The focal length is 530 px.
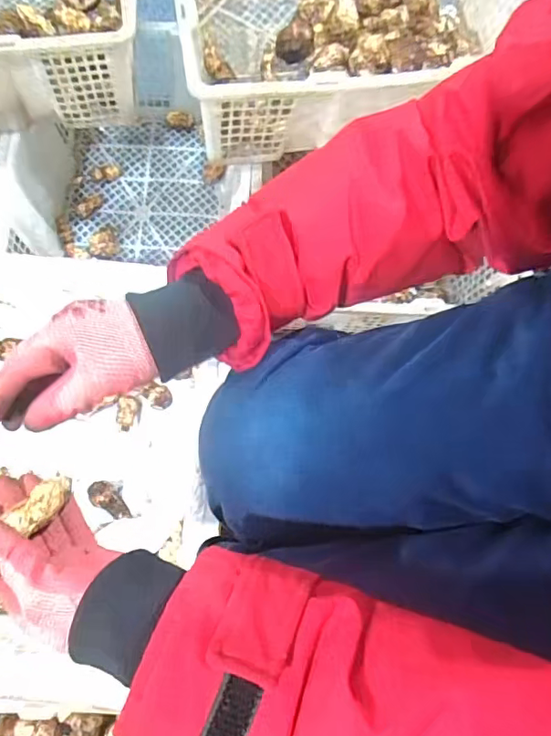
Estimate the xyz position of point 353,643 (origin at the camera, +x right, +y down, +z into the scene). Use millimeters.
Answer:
(36, 134, 260)

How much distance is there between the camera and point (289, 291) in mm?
356

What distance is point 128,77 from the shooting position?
0.698m

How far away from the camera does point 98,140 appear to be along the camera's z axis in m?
0.932

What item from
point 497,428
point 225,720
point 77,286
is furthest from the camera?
point 77,286

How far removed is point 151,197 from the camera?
91.5 centimetres

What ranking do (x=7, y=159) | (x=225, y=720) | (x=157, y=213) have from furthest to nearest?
(x=157, y=213) > (x=7, y=159) > (x=225, y=720)

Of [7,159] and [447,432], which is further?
[7,159]

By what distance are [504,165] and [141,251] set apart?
650 millimetres

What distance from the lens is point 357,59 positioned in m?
0.733

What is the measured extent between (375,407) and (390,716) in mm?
167

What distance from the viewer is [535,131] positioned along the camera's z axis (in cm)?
31.8

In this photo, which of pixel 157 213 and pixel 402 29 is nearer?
pixel 402 29

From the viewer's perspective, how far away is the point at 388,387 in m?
0.349

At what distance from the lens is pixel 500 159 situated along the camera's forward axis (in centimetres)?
35.0

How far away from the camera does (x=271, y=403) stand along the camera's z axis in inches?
13.76

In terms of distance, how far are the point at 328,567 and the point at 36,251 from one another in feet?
2.229

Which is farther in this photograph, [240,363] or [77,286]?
[77,286]

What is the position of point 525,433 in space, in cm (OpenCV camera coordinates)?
(15.6, 4.3, 36.7)

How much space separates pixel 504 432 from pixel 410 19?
67.1 centimetres

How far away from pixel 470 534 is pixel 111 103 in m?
0.694

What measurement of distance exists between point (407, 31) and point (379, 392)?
0.656 metres

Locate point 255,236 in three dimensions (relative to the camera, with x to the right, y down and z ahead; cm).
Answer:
(-1.5, -7.9, 32.7)
